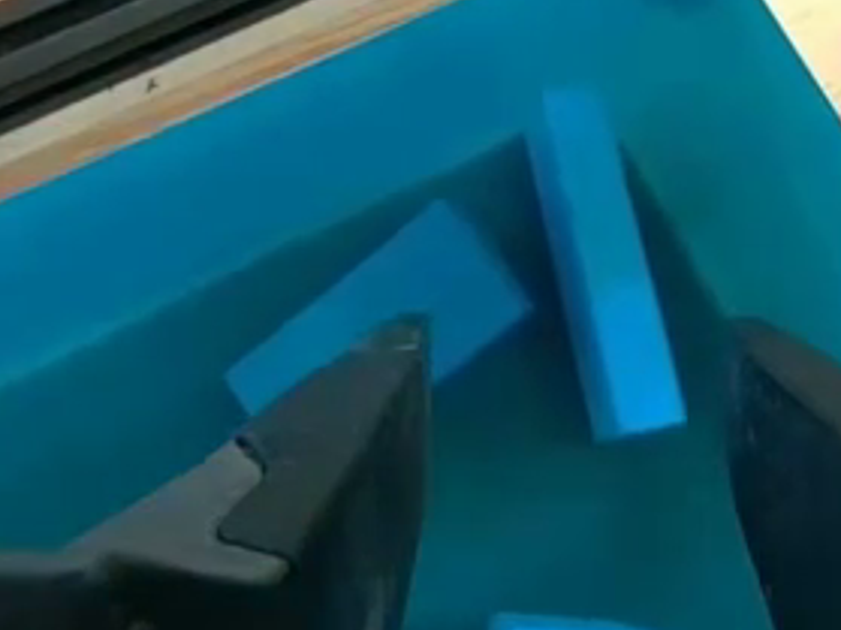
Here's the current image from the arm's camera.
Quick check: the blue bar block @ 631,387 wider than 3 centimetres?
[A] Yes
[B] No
[B] No
